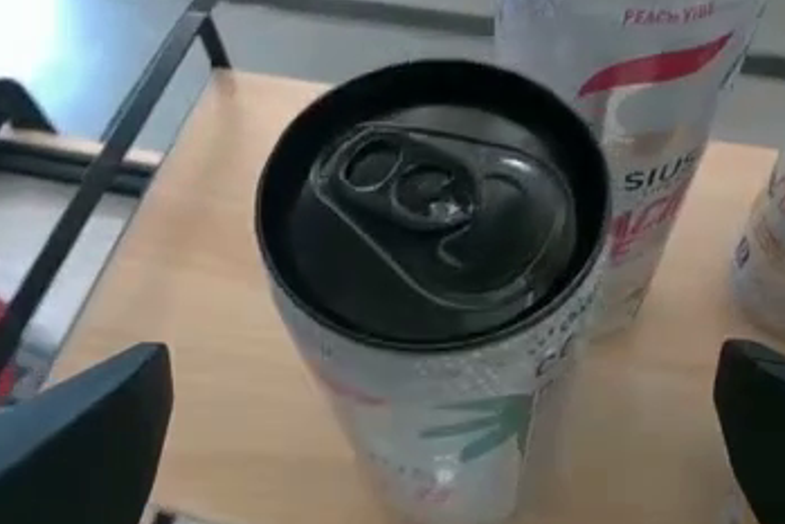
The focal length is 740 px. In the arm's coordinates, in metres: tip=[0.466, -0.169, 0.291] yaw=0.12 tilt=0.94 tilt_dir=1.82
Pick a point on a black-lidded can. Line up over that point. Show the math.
Black-lidded can: at (432, 295)
Where the gripper would land: (458, 384)
Gap right in the image: about -0.002 m
Gap up in the image: about 0.009 m
Image right, in the arm's axes = (cos(yaw), sin(yaw)) = (cos(0.12), sin(0.12)) = (0.993, 0.120)
Image up, in the arm's axes = (-sin(yaw), cos(yaw)) = (-0.120, 0.993)
Move = gap right * image right + gap up * image up = -0.002 * (0.993, 0.120) + 0.009 * (-0.120, 0.993) = (-0.003, 0.009) m
Target = tip + move = (0.466, -0.169) + (-0.003, 0.009) = (0.463, -0.160) m
Distance to move = sqrt((-0.003)^2 + 0.009^2) = 0.009 m
Lined up already (within 0.02 m)? 0.009 < 0.02, so yes
